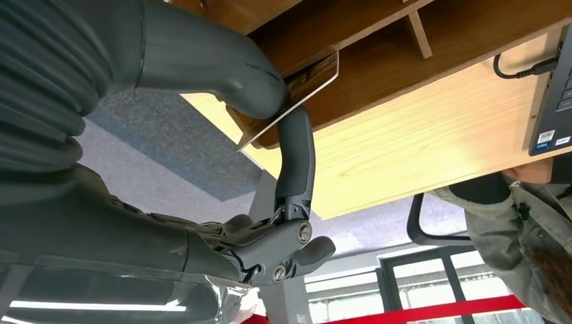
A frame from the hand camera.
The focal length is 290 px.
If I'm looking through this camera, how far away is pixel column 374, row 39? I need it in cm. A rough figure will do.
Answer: 16 cm
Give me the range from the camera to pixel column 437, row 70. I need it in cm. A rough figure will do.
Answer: 13 cm
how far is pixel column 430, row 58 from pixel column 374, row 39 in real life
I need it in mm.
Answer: 36 mm
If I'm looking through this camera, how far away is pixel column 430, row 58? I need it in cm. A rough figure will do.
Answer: 14 cm
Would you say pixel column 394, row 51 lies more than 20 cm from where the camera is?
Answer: No
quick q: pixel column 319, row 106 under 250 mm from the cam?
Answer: Yes
